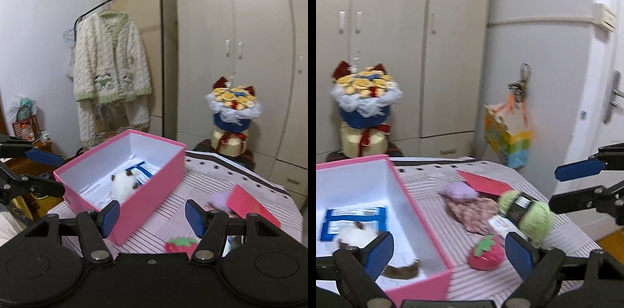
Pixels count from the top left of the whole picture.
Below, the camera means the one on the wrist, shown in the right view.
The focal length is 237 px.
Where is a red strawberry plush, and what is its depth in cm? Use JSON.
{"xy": [485, 255], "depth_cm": 36.8}
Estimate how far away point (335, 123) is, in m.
0.97
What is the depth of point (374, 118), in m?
0.81
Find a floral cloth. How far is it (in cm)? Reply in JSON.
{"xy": [473, 210], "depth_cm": 45.4}
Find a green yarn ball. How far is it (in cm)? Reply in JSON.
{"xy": [535, 218], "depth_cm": 42.1}
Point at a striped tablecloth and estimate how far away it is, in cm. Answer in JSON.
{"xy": [476, 289], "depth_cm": 34.4}
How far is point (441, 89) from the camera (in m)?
1.14
